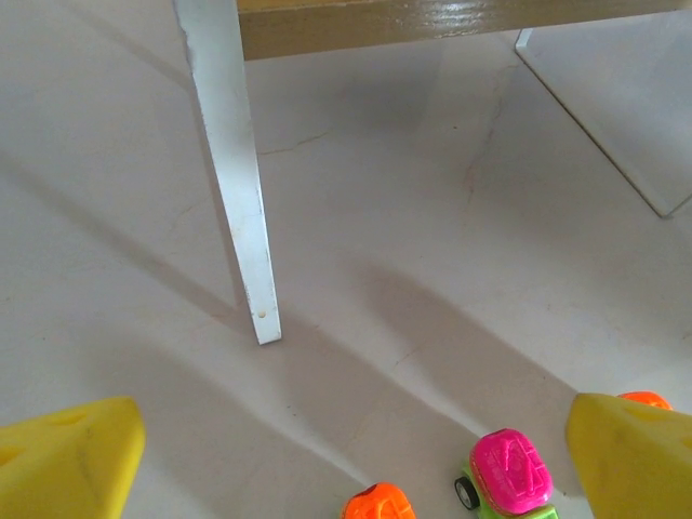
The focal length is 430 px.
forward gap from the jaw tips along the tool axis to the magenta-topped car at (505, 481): 3.9 centimetres.
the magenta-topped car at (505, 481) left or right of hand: Right.
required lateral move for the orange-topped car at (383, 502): Right.
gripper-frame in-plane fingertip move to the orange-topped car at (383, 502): Right by 1.1 centimetres / down by 7.2 centimetres.
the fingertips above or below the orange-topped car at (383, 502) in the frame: Above.
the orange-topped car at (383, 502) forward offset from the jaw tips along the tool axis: 3.0 centimetres.
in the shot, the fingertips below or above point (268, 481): Above.
